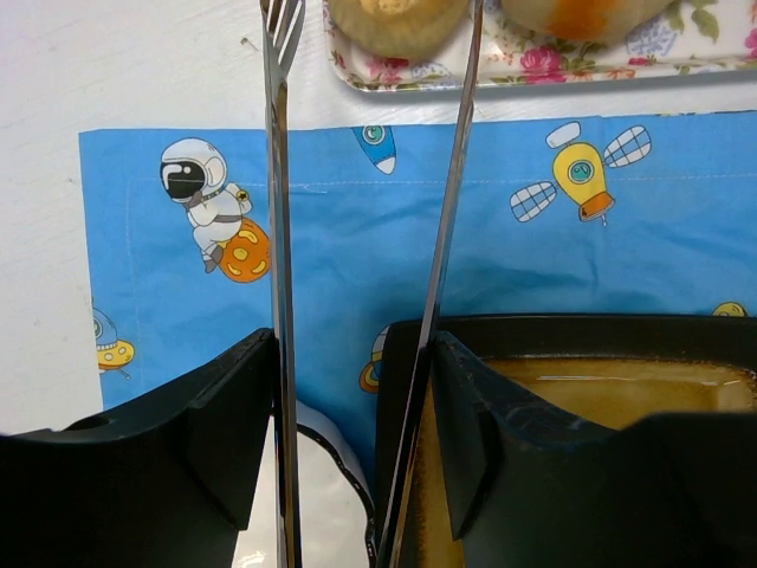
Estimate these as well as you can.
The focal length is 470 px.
1. If a wipe transition reveals the image starting from the right edge, is the gripper revealed before or after the small pale bread roll at (584, 20)?
After
2. If I poke the small pale bread roll at (584, 20) on its left side, will it slide toward the centre of the photo?
No
